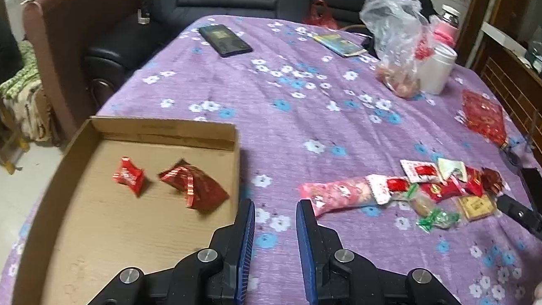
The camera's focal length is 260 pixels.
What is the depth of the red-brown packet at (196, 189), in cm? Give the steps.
Physical span: about 6.2 cm
Opposite edges: (173, 166), (216, 208)
Span in the image = sqrt((216 - 173)^2 + (208 - 166)^2) = 60 px
Distance = focal length * physical span / span in the image = 260 * 6.2 / 60 = 26.9 cm
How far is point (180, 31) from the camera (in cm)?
132.9
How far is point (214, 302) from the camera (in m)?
0.065
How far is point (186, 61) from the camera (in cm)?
46.2
